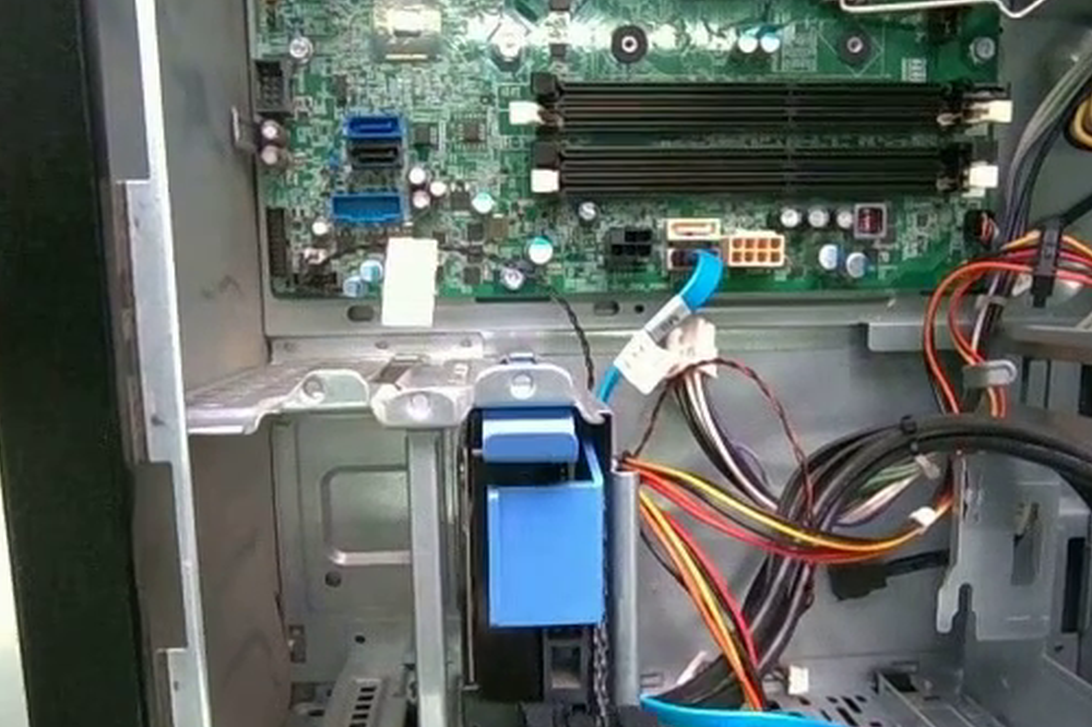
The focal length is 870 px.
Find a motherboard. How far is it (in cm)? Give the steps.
Pixel: (582, 84)
Edges: (254, 88), (994, 88)
Apparent size = 994 - 254 = 740 px
Actual size ≈ 23.7 cm
Distance = focal length * actual size / apparent size = 870 * 23.7 / 740 = 27.9 cm
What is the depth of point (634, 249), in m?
0.277
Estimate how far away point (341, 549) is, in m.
0.312
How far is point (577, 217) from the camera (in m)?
0.284
